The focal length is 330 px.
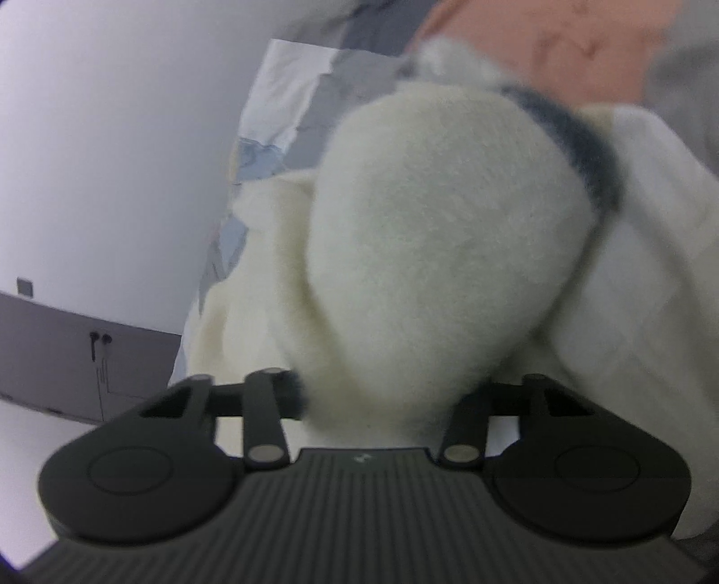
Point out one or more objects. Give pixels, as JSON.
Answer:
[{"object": "dark blue-grey trim band", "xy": [584, 148]}]

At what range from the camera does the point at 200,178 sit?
1045 millimetres

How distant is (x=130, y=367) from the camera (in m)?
1.382

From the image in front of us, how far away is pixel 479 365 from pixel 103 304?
1565 millimetres

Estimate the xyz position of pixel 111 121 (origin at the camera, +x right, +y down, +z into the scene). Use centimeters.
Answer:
(-82.9, -54.3, 77.0)

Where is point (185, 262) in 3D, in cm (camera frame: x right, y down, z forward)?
(-71.5, -9.7, 121.1)

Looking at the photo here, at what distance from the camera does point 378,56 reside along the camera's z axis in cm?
26.6

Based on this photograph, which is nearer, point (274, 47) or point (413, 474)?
point (413, 474)

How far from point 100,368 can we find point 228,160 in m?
1.266

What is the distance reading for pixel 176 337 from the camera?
1.416 m

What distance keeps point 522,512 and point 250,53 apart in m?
1.206

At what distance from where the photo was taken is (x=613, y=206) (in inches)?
3.83

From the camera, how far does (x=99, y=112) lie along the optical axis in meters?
0.728

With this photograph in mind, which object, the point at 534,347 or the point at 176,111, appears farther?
the point at 176,111

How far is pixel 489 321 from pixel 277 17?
3.913ft

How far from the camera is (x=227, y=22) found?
752mm

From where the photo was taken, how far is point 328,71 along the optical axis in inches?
13.54
